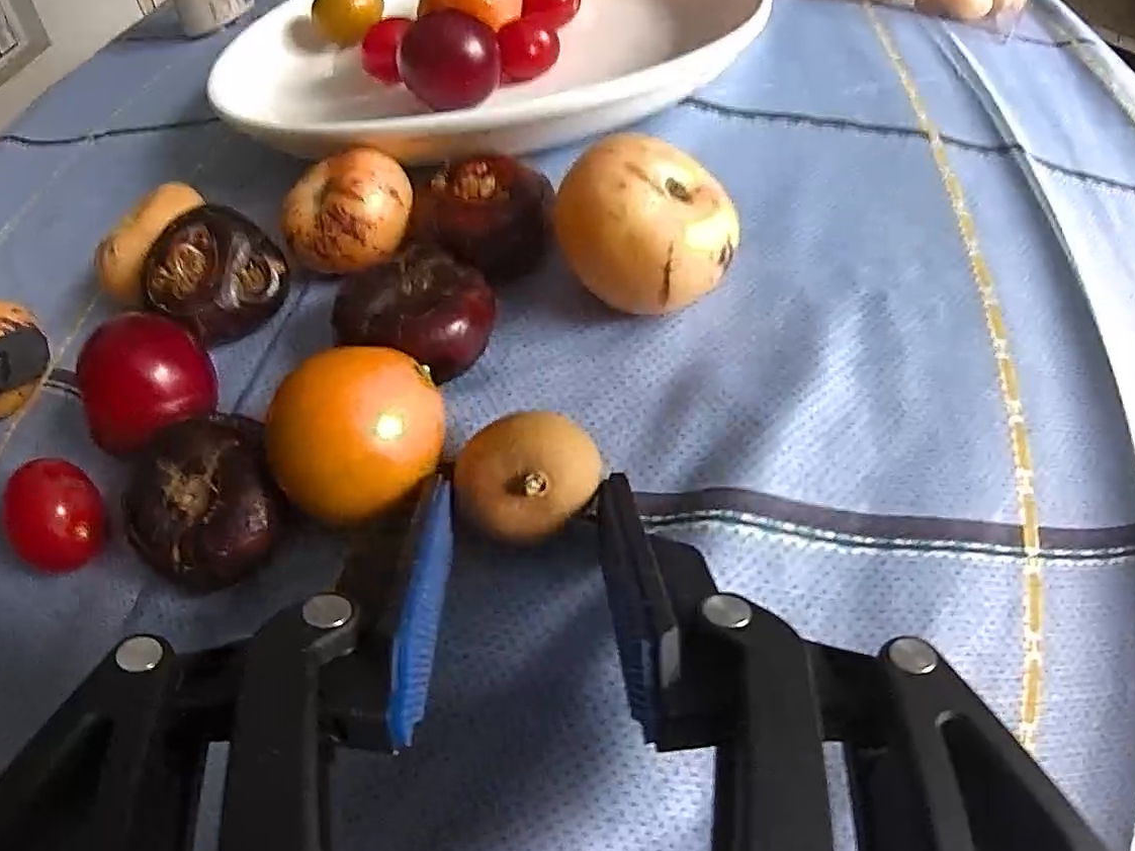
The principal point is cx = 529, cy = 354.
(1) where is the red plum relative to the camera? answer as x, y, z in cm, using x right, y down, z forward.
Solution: (-9.4, 0.9, 13.4)
